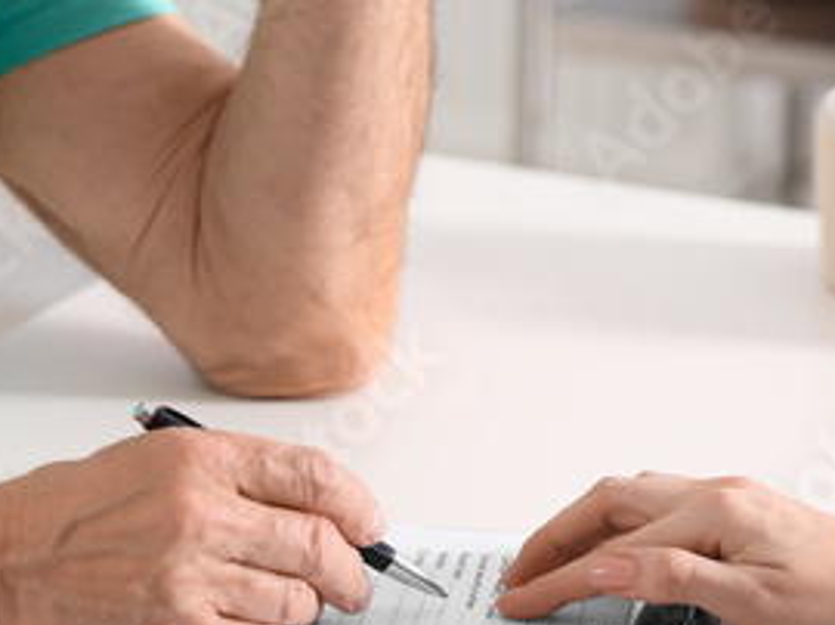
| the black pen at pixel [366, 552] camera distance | 1018 millimetres |
